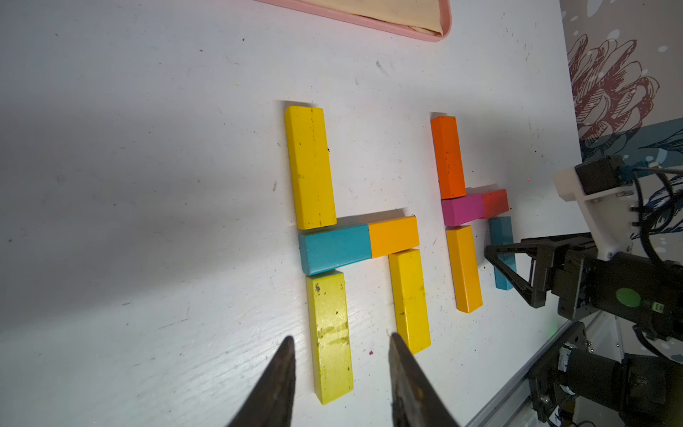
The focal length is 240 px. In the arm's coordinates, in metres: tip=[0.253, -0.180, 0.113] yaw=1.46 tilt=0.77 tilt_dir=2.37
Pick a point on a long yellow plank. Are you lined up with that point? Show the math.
Long yellow plank: pixel (328, 317)
Where the gripper would land if it went straight down: (272, 293)
Error right in the picture ≈ 0.040 m
Error up in the picture ≈ -0.019 m
Picture right, in the arm's axes = (cos(yaw), sin(yaw)) = (cos(1.46), sin(1.46)) = (0.111, 0.994)
Picture up, in the arm's axes = (-sin(yaw), cos(yaw)) = (-0.994, 0.111)
Move = error right × picture right + error up × picture up = 0.040 × (0.111, 0.994) + (-0.019) × (-0.994, 0.111) = (0.023, 0.038) m
Goal = tip + move = (0.253, -0.180) + (0.023, 0.038) = (0.276, -0.142) m
Length of the move = √(0.023² + 0.038²) = 0.044 m
Lined up (within 0.02 m)? 0.044 ≥ 0.02, so no
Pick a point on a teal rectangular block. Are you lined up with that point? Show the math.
Teal rectangular block: pixel (331, 249)
Where the gripper would land if it went straight down: (272, 293)
Error right in the picture ≈ 0.042 m
Error up in the picture ≈ 0.031 m
Picture right, in the arm's axes = (cos(yaw), sin(yaw)) = (cos(1.46), sin(1.46)) = (0.111, 0.994)
Picture up, in the arm's axes = (-sin(yaw), cos(yaw)) = (-0.994, 0.111)
Move = error right × picture right + error up × picture up = 0.042 × (0.111, 0.994) + 0.031 × (-0.994, 0.111) = (-0.026, 0.045) m
Goal = tip + move = (0.253, -0.180) + (-0.026, 0.045) = (0.227, -0.135) m
Length of the move = √((-0.026)² + 0.045²) = 0.052 m
Lined up (within 0.02 m)? 0.052 ≥ 0.02, so no
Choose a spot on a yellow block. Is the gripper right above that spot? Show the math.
Yellow block: pixel (304, 120)
Where the gripper would land if it went straight down: (272, 293)
Error right in the picture ≈ 0.017 m
Error up in the picture ≈ 0.125 m
Picture right, in the arm's axes = (cos(yaw), sin(yaw)) = (cos(1.46), sin(1.46)) = (0.111, 0.994)
Picture up, in the arm's axes = (-sin(yaw), cos(yaw)) = (-0.994, 0.111)
Move = error right × picture right + error up × picture up = 0.017 × (0.111, 0.994) + 0.125 × (-0.994, 0.111) = (-0.122, 0.031) m
Goal = tip + move = (0.253, -0.180) + (-0.122, 0.031) = (0.131, -0.149) m
Length of the move = √((-0.122)² + 0.031²) = 0.126 m
Lined up (within 0.02 m)? 0.126 ≥ 0.02, so no
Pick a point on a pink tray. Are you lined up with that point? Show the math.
Pink tray: pixel (399, 29)
Where the gripper would land if it went straight down: (272, 293)
Error right in the picture ≈ 0.122 m
Error up in the picture ≈ 0.244 m
Picture right, in the arm's axes = (cos(yaw), sin(yaw)) = (cos(1.46), sin(1.46)) = (0.111, 0.994)
Picture up, in the arm's axes = (-sin(yaw), cos(yaw)) = (-0.994, 0.111)
Move = error right × picture right + error up × picture up = 0.122 × (0.111, 0.994) + 0.244 × (-0.994, 0.111) = (-0.229, 0.148) m
Goal = tip + move = (0.253, -0.180) + (-0.229, 0.148) = (0.024, -0.032) m
Length of the move = √((-0.229)² + 0.148²) = 0.273 m
Lined up (within 0.02 m)? 0.273 ≥ 0.02, so no
